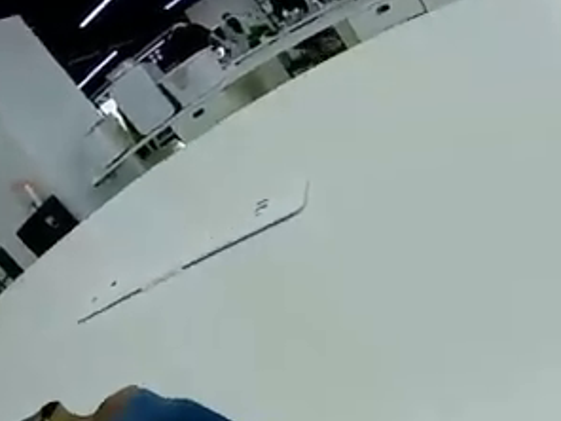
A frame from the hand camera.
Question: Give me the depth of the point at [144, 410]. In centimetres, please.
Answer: 17.5 cm

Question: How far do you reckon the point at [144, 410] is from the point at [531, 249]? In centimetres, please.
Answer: 19.9 cm

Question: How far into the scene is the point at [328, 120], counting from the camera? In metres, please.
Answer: 0.452 m

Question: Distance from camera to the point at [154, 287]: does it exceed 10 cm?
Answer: yes

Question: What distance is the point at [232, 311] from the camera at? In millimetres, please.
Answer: 241 mm

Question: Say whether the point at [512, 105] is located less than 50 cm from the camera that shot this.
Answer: yes

